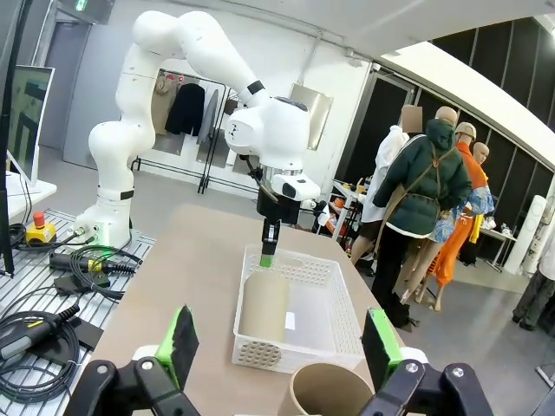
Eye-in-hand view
depth from camera for point x=71, y=152 Answer: About 3.60 m
From where the camera is, is point x=316, y=190 the more distant one compared to point x=518, y=308? (Y/N) Answer: N
Point x=71, y=152 to point x=518, y=308, how far? Answer: About 6.10 m
